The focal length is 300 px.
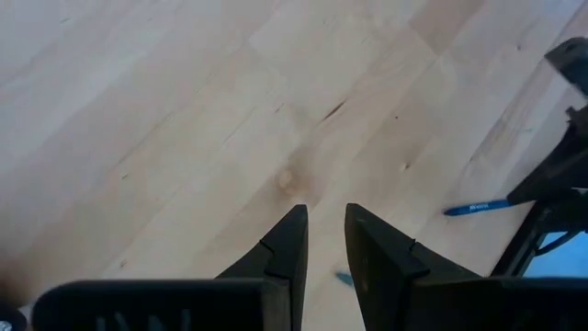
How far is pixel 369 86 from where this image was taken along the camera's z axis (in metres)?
0.284

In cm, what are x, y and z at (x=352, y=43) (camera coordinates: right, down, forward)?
(5.3, -11.9, 28.3)

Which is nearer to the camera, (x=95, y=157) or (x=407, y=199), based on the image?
(x=95, y=157)

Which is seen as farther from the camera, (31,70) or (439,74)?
(439,74)

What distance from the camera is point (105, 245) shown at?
223 millimetres

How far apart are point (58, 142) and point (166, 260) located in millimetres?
120

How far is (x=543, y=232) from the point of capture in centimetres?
31.5

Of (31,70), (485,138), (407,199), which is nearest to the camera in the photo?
(31,70)

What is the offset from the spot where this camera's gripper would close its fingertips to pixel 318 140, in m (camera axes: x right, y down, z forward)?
(0.009, -0.045, 0.160)

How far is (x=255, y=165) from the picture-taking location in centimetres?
25.4

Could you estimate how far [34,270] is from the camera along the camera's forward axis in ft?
0.695

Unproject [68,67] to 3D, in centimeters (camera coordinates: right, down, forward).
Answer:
(-17.4, -7.7, 22.4)

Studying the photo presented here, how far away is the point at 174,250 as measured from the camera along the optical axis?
235mm

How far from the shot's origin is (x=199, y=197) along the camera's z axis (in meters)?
0.242

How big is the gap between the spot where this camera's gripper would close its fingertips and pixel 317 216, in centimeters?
15.7

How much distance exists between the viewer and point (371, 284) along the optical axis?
72 mm

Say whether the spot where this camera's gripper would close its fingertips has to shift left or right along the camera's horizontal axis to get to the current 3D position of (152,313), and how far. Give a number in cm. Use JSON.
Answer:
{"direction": "left", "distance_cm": 2.8}

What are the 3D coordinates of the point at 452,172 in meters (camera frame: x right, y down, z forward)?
(0.159, 0.004, 0.302)

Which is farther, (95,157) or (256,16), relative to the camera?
(256,16)

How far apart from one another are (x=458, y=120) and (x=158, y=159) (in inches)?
11.42

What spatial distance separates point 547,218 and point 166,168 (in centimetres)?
38.7

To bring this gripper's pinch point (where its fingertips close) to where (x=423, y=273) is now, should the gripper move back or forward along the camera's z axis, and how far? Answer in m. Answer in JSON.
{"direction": "back", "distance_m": 0.050}

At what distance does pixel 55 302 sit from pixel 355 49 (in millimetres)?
292

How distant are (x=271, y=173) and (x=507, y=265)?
265mm

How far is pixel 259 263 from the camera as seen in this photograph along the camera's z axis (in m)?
0.064

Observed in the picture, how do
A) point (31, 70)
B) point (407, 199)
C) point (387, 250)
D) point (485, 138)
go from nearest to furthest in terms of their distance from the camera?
point (387, 250), point (31, 70), point (407, 199), point (485, 138)
